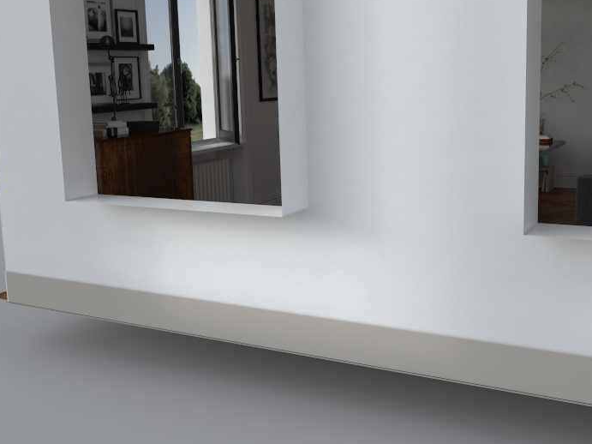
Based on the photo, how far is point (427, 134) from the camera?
394cm

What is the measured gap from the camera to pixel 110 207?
16.8 feet

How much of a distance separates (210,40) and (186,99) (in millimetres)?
4546

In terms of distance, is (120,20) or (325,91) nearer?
(325,91)

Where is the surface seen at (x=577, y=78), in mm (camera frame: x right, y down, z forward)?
(3687, -1885, 9980)

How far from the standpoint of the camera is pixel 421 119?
3.94 meters

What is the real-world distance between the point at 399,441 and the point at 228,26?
4.87m

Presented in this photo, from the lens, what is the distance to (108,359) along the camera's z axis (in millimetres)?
5652

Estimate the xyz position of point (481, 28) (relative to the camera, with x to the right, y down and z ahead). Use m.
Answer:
(0.91, -0.95, 3.71)

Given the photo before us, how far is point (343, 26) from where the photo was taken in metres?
4.06

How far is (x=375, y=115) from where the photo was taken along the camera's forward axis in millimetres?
4063

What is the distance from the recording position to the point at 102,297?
5317mm

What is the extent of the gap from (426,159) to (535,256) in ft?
2.40

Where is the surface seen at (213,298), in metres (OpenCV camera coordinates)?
(-0.52, 0.49, 4.83)

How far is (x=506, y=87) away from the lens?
3702 millimetres

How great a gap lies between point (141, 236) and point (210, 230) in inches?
22.5

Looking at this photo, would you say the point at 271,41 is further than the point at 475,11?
Yes

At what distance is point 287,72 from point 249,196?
4.67m

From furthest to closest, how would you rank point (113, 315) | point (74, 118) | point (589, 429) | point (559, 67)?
point (559, 67)
point (113, 315)
point (74, 118)
point (589, 429)

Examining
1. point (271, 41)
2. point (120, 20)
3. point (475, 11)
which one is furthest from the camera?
point (271, 41)

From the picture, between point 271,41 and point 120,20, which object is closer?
point 120,20

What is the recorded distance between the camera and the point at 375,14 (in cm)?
396

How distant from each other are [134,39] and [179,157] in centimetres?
121
